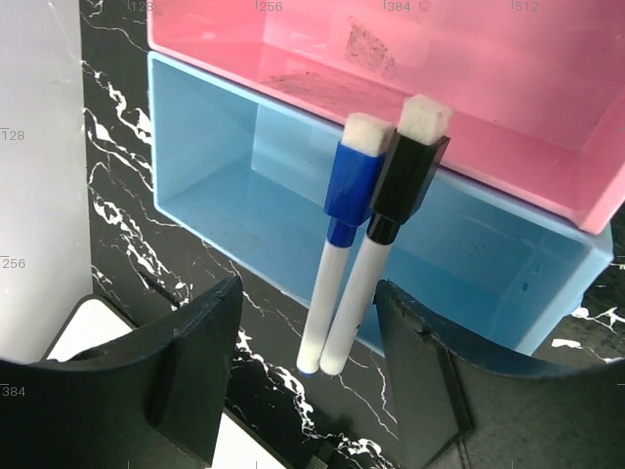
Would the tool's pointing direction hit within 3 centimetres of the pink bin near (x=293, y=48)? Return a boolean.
False
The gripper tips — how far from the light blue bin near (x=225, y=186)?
9.3 centimetres
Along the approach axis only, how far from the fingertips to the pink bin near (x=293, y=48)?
11.6 centimetres
